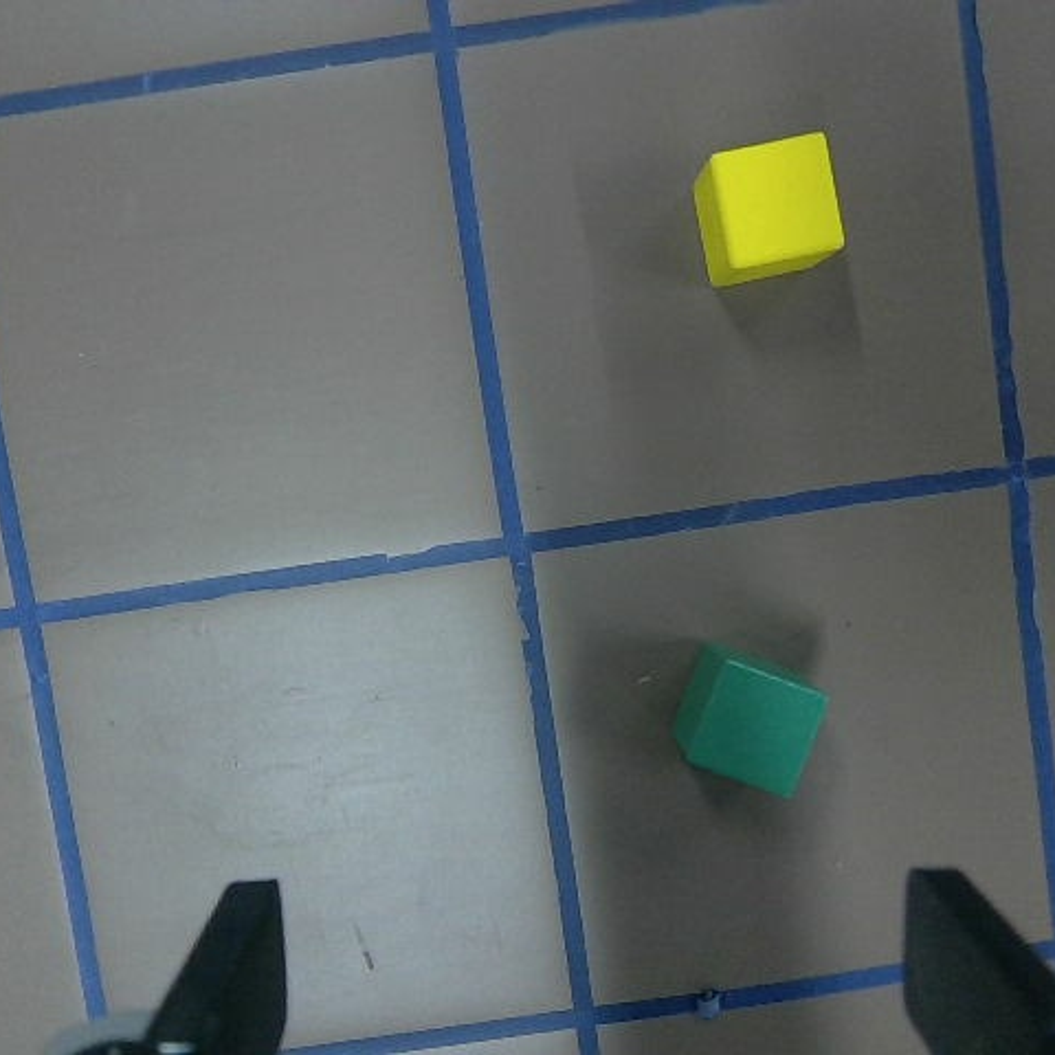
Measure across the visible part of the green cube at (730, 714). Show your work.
True size ≈ 6.1 cm
Endpoints: (683, 697), (812, 746)
Size in the image = √((812 - 683)² + (746 - 697)²) = 138 px
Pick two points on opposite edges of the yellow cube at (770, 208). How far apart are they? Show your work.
True size ≈ 6.2 cm
Endpoints: (698, 224), (838, 195)
Size in the image = √((838 - 698)² + (224 - 195)²) = 143 px
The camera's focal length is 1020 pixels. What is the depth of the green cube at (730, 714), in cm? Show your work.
Depth = focal length · true size / size in the image = 1020 · 6.1 / 138 = 45.1 cm
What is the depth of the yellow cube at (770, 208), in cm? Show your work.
Depth = focal length · true size / size in the image = 1020 · 6.2 / 143 = 44.2 cm
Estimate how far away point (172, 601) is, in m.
0.49
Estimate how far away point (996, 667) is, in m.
0.49
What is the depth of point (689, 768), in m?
0.50
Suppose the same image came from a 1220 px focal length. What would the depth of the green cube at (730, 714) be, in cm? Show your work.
Depth = focal length · true size / size in the image = 1220 · 6.1 / 138 = 53.9 cm
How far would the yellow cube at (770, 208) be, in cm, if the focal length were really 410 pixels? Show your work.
Depth = focal length · true size / size in the image = 410 · 6.2 / 143 = 17.8 cm
